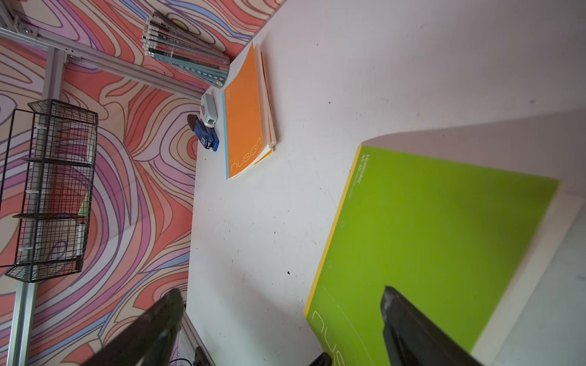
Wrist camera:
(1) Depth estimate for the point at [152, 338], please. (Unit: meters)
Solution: about 0.073 meters
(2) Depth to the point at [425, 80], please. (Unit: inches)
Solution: about 7.4 inches
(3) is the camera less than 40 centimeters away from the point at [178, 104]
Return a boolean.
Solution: false
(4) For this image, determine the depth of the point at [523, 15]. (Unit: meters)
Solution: about 0.144 meters
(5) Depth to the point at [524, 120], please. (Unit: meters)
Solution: about 0.139 meters
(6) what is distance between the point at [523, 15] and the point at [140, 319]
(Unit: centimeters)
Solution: about 27.9 centimeters
